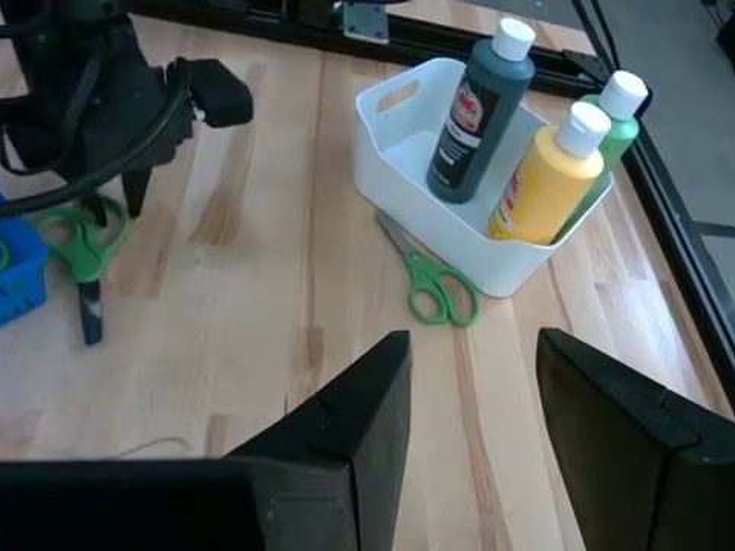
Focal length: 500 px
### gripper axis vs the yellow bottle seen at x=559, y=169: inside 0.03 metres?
no

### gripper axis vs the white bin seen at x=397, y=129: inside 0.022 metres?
no

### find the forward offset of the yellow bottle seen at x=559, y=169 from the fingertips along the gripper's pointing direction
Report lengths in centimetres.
Close to 21.5 centimetres.

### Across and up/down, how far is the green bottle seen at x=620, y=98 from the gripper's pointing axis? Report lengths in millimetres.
Move 116 millimetres to the right and 49 millimetres up.

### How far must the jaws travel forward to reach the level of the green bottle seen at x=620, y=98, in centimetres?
About 26.7 centimetres, forward only.

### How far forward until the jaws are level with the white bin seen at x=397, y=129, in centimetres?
Roughly 38.8 centimetres ahead of the tips.

